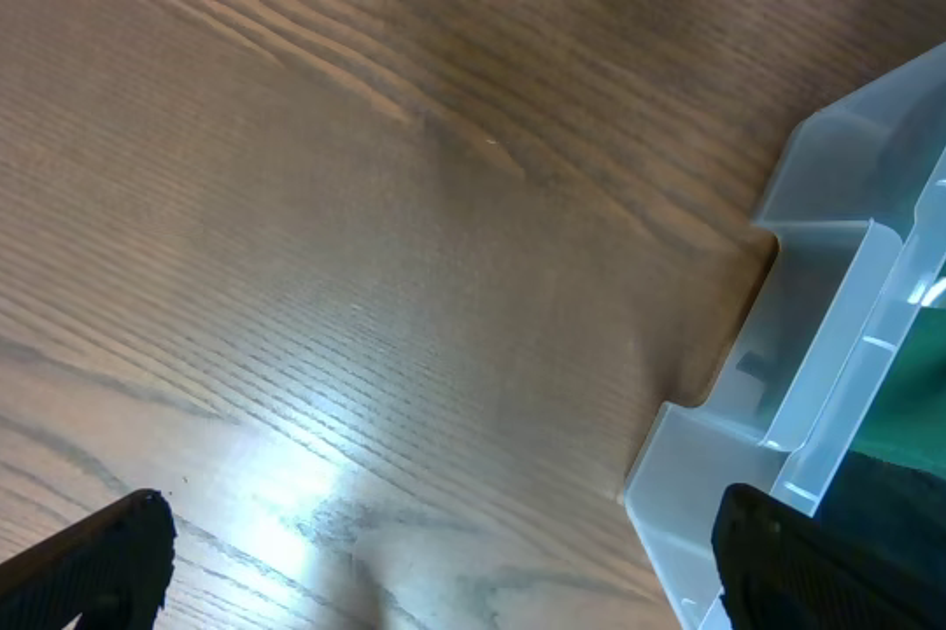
What's the left-right separation from the fingertips to the container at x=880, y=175? Right 18.3 cm.
In the gripper's own coordinates, how far up or down is the container from its approach axis? Up 2.3 cm.
how far do the fingers have to go forward to get to the container 15.9 cm.
